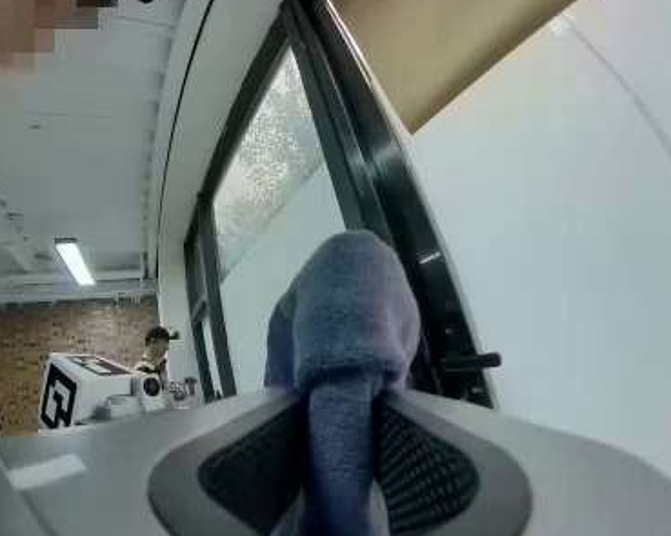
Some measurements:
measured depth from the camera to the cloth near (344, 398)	8.7 cm
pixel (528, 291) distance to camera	39.2 cm
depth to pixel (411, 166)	55.6 cm
